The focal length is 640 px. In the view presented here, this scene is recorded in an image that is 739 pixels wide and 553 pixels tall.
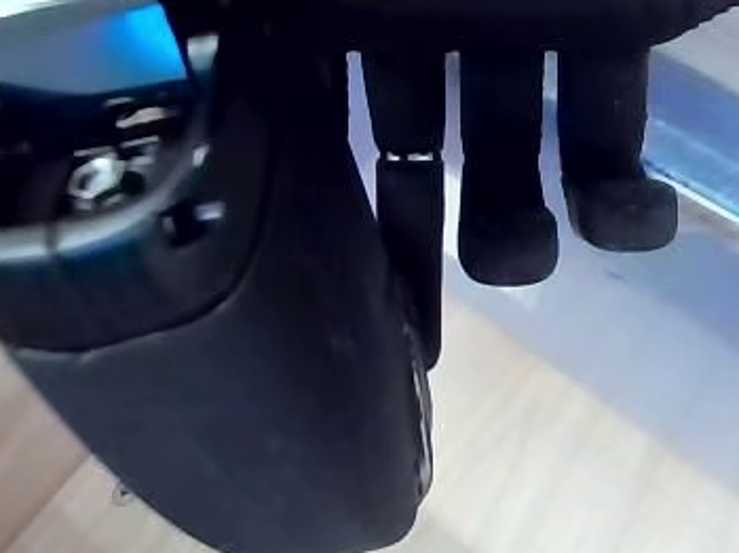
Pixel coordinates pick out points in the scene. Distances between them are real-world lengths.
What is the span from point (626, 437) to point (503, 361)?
8.8cm

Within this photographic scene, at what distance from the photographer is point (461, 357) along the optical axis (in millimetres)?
434

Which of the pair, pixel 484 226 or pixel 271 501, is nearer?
pixel 271 501

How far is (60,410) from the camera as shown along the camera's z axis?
0.07m

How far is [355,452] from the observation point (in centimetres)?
8.6

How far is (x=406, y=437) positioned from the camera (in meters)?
0.10

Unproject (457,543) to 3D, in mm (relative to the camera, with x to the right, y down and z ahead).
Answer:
(52, 156, 393)

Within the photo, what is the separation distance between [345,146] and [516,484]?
36.8 centimetres

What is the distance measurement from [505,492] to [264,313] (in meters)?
0.37

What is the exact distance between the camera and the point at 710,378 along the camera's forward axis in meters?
0.28

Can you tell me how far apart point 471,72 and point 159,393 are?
0.260 ft

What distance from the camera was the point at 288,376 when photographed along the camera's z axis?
0.07 metres

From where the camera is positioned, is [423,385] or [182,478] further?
[423,385]

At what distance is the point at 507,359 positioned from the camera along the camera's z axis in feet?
1.42

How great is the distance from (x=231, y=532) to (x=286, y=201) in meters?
0.05

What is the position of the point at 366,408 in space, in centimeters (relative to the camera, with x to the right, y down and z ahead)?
(0.0, 1.6, 8.3)

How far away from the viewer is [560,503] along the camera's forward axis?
15.72 inches

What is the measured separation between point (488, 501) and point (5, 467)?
0.27 metres

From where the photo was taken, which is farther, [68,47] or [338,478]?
[338,478]

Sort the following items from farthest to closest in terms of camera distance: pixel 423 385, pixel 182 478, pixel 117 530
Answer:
pixel 117 530 > pixel 423 385 > pixel 182 478

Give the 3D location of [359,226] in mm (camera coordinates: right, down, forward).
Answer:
(-1, -6, 77)

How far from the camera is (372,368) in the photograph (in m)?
0.08

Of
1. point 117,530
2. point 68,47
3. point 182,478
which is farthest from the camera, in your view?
point 117,530
